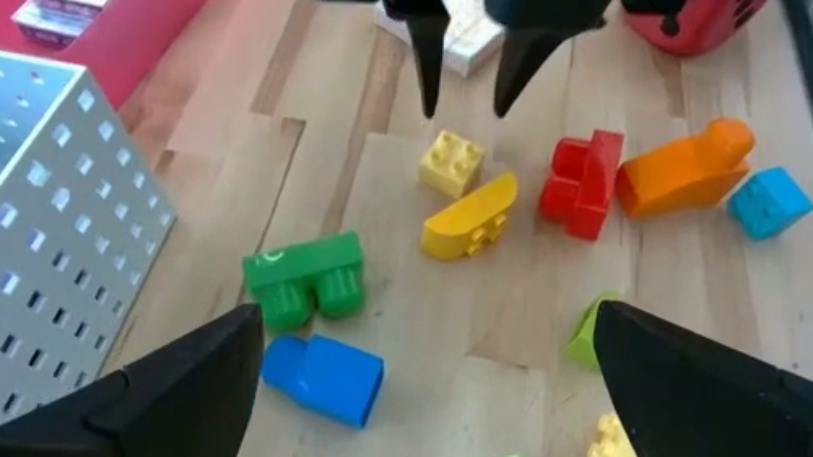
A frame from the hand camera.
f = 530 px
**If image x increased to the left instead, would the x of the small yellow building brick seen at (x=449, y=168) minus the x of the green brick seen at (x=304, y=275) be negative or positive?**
Negative

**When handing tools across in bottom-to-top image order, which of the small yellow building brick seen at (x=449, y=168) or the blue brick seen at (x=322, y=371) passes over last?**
The small yellow building brick

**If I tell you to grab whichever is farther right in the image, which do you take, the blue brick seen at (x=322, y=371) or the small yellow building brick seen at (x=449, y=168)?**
The small yellow building brick

